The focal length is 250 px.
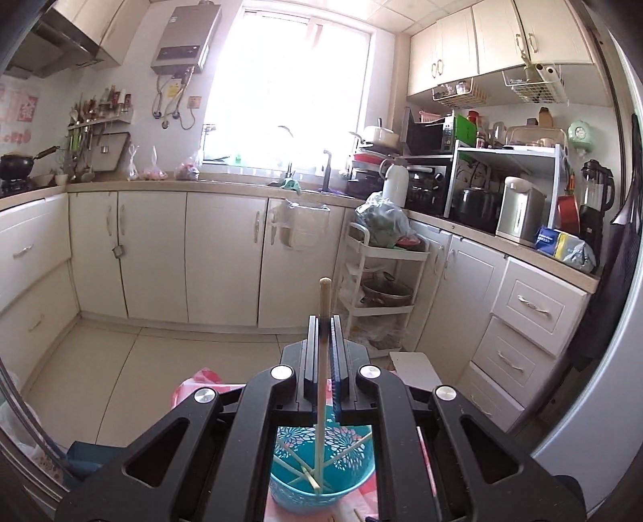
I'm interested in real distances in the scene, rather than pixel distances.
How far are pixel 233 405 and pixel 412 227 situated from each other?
1318 mm

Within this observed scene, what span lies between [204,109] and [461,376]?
202.6cm

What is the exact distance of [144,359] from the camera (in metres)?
0.89

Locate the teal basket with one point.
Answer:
(289, 488)

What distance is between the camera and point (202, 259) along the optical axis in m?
1.06

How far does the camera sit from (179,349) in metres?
1.04

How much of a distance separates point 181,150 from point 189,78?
0.49 metres

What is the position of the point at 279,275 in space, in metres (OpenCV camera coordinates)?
(-0.194, 0.071, 1.190)

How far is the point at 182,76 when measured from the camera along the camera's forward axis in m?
1.07

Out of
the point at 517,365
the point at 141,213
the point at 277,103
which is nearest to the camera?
the point at 517,365

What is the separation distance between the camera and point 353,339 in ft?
3.82

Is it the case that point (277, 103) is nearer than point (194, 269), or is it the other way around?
point (194, 269)

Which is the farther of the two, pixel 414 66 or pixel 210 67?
pixel 414 66

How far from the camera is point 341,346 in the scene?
0.319 ft

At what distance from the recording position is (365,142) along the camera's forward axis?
4.792 feet

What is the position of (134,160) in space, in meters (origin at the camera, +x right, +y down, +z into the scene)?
(-1.001, -0.542, 0.979)

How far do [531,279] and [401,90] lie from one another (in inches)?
64.07

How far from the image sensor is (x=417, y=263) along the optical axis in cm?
116.8

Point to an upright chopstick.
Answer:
(324, 305)
